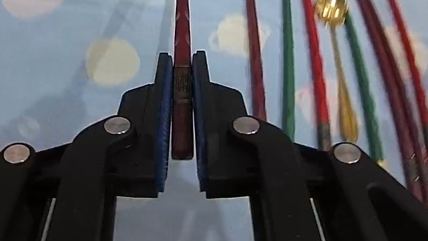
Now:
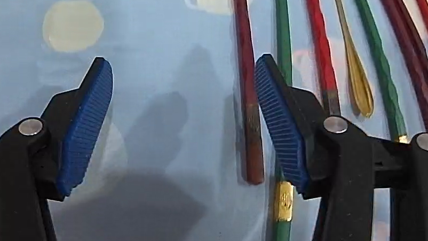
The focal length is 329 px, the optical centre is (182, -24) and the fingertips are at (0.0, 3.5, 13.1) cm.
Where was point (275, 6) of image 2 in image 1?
[283, 49]
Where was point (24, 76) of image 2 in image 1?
[70, 106]
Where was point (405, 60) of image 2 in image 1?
[388, 97]
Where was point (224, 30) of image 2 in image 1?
[241, 70]
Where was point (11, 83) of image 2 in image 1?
[58, 111]
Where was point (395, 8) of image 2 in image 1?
[383, 52]
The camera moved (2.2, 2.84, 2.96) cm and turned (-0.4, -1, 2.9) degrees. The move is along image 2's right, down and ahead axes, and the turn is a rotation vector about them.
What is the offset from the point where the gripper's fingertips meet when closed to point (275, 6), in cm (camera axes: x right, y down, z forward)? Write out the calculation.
In image 1: (283, 49)
Lens distortion: too large to triangulate
Estimated depth ≈ 18.9 cm
Right of the camera ≈ 5.5 cm
Down from the camera ≈ 1.8 cm
From the fingertips = (right, down, depth) - fingertips = (5.5, 1.8, 18.9) - (0.0, 3.5, 13.1) = (5.5, -1.7, 5.8) cm
Between the fingers? no
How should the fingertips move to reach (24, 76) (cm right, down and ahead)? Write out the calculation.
In image 1: (70, 106)
Lens distortion: too large to triangulate
Estimated depth ≈ 15.2 cm
Right of the camera ≈ -8.2 cm
Down from the camera ≈ 5.2 cm
From the fingertips = (right, down, depth) - fingertips = (-8.2, 5.2, 15.2) - (0.0, 3.5, 13.1) = (-8.2, 1.7, 2.1) cm
Between the fingers? no
